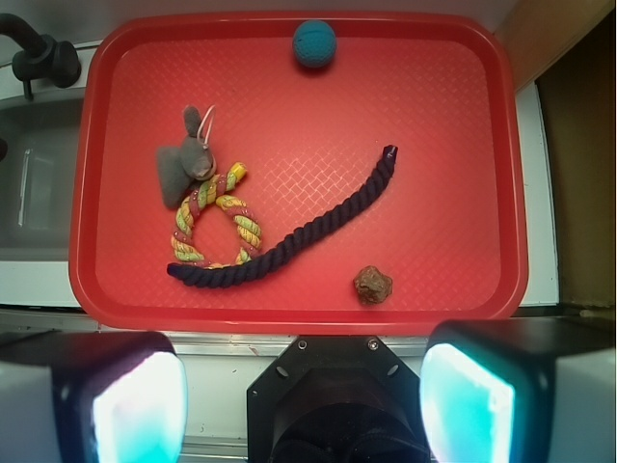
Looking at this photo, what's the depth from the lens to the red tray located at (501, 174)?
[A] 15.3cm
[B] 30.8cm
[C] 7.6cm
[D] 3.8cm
[B]
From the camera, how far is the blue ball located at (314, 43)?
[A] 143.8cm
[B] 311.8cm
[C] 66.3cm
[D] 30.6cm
[D]
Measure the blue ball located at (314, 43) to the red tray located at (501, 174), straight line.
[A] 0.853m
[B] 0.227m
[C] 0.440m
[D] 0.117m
[B]
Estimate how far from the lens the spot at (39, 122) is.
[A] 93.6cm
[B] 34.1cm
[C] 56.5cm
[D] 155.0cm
[B]
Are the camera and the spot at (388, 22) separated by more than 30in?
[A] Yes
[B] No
[B]
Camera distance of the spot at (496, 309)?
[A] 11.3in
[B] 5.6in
[A]
